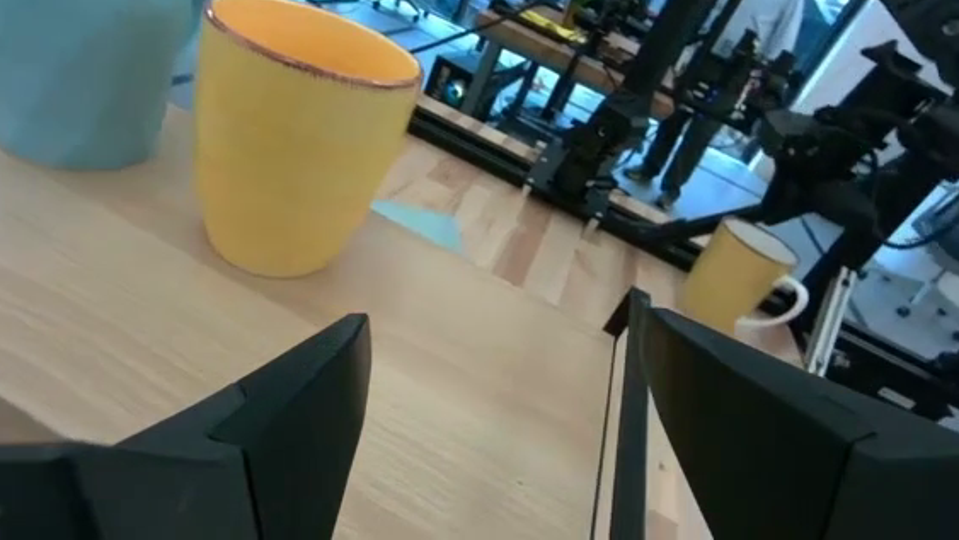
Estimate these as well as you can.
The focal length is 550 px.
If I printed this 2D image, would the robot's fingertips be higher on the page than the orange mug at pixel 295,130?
no

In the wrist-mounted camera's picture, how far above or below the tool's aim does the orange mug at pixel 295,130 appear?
up: 1.0 in

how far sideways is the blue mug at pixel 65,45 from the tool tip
left: 6.7 in

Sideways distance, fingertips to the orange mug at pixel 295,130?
left: 2.7 in

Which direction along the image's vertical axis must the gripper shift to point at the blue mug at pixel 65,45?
up

